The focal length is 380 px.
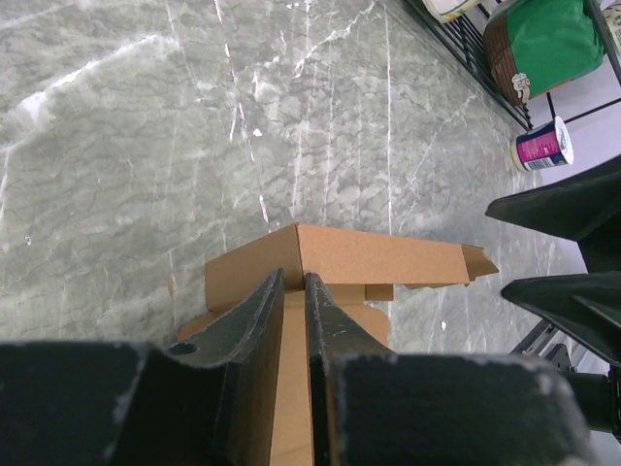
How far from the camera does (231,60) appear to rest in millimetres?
247

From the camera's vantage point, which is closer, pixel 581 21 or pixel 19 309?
pixel 19 309

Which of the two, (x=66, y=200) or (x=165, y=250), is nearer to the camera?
(x=66, y=200)

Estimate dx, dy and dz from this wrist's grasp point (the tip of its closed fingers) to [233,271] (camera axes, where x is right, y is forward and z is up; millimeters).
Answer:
(-31, 36, 0)

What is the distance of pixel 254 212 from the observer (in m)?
0.24

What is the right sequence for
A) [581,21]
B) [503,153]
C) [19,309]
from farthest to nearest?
[503,153] > [581,21] > [19,309]

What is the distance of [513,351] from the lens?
1.461 feet

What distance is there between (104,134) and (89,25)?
5.8 cm

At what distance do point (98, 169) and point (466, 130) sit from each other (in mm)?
427

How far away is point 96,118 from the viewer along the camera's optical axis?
7.29 inches

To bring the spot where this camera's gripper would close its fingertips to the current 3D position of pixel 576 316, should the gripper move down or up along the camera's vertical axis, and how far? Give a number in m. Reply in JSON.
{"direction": "down", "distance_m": 0.030}

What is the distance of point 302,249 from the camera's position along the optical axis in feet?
0.48

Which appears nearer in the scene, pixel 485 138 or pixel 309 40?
pixel 309 40

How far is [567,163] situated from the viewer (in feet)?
1.74

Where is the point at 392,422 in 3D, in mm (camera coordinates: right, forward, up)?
(7, 30, -15)

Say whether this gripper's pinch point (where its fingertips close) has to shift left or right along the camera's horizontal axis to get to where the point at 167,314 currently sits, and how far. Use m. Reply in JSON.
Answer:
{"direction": "left", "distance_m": 0.065}

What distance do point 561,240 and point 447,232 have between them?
0.40 metres

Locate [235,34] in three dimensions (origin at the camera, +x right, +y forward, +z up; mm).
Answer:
(-50, 253, 135)

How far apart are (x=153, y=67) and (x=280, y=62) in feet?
0.33

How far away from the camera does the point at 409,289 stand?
33.0 cm

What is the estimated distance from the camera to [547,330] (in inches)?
20.82

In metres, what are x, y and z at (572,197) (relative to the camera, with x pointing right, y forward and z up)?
(0.180, 0.256, 0.026)

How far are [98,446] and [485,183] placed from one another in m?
0.52

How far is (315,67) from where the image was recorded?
302 millimetres

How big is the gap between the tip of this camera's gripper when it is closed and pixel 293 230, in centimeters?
2.0

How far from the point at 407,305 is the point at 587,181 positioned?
0.16m

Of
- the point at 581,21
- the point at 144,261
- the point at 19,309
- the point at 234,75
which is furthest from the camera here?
the point at 581,21
